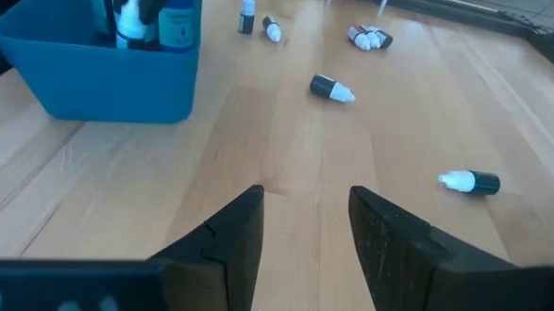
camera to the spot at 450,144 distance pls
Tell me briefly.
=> Close to 301 millimetres.
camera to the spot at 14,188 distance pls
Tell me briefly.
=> Close to 183 millimetres.
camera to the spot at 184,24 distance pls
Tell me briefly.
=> Close to 277 millimetres.
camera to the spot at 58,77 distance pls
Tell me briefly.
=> Close to 201 millimetres.
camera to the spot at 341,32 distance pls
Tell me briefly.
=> Close to 460 millimetres.
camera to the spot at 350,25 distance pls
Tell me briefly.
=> Close to 487 millimetres.
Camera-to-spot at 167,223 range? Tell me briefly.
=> Looks like 182 millimetres.
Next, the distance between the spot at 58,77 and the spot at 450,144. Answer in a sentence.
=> I'd say 338 millimetres.
